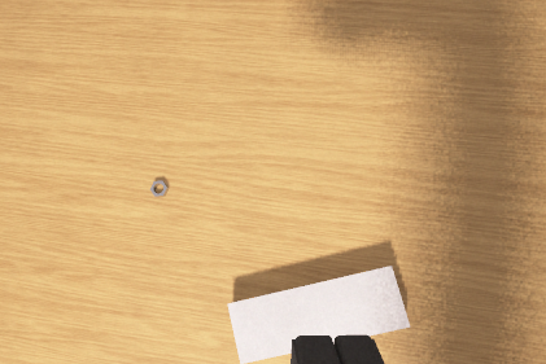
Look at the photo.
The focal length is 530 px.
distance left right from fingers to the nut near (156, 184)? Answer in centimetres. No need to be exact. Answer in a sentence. I'd say 8 centimeters left.
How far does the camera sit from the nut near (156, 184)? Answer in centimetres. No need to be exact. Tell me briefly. Close to 44 centimeters.
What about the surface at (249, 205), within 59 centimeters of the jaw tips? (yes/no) yes
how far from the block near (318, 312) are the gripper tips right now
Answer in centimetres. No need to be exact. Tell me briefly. 23 centimeters in a straight line.
